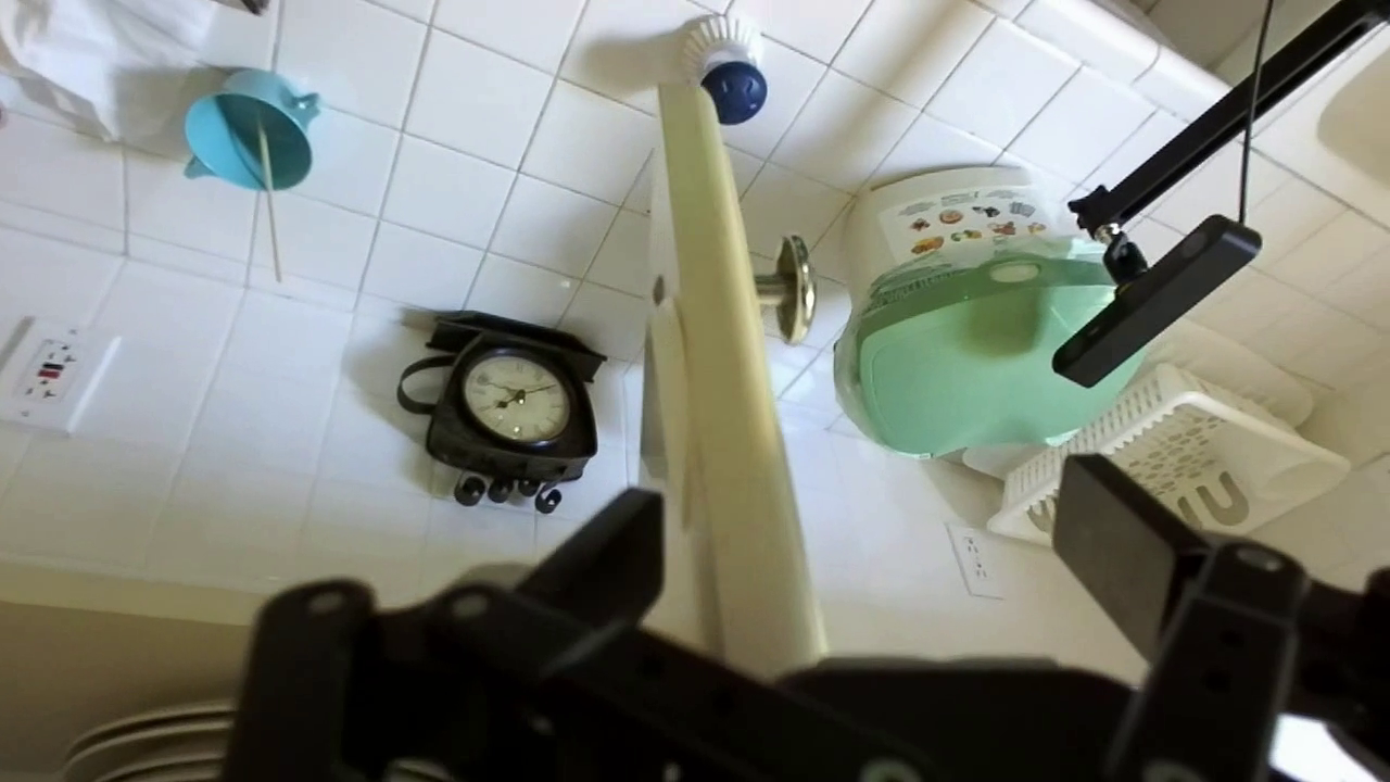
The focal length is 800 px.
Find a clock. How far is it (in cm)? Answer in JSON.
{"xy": [514, 432], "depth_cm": 85.7}
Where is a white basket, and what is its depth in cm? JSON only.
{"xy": [1199, 443], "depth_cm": 126.8}
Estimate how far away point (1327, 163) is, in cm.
87.1
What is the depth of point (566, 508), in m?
0.881
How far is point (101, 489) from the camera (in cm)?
67.9
